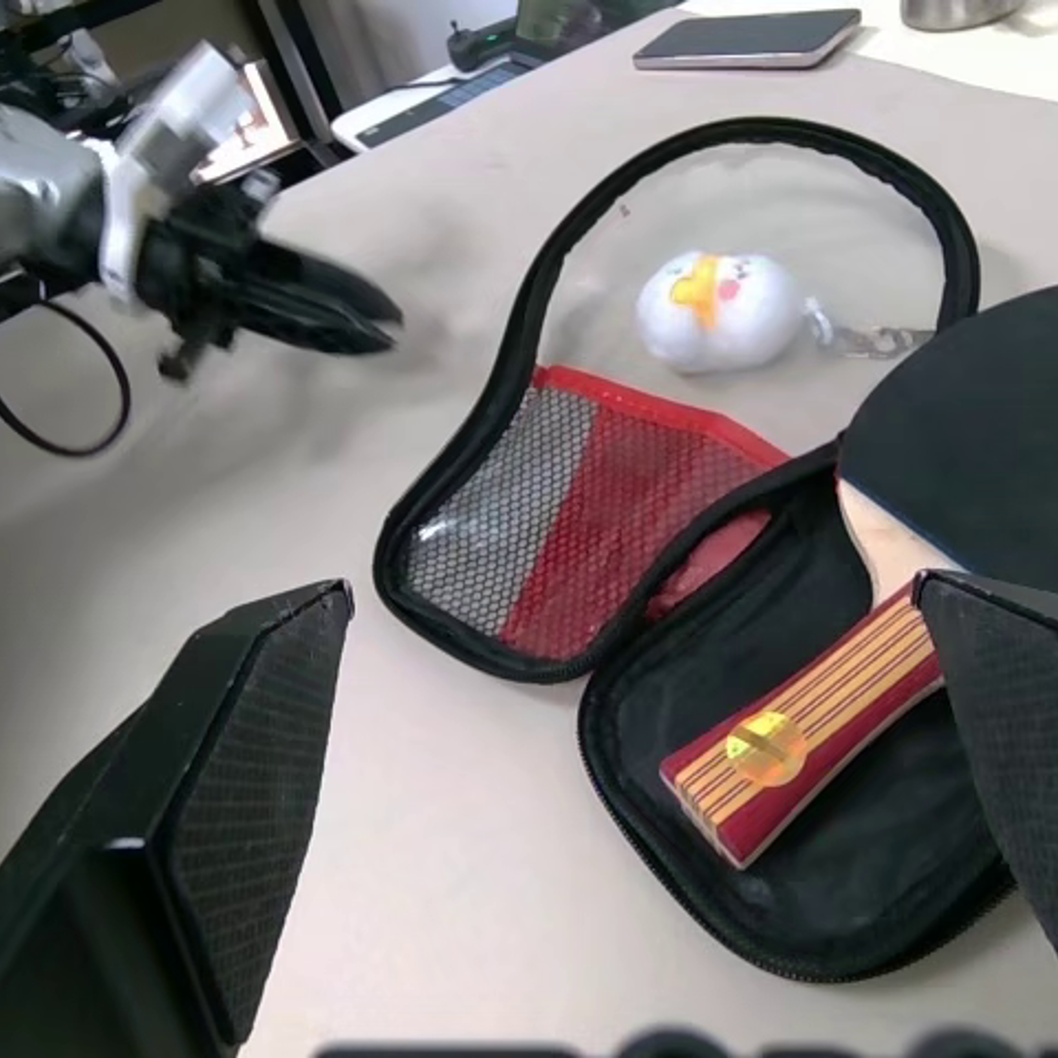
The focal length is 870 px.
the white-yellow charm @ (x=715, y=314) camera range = 13.0 inches
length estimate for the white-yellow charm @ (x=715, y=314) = 2.6 inches
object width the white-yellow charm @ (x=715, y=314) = 1.8 inches
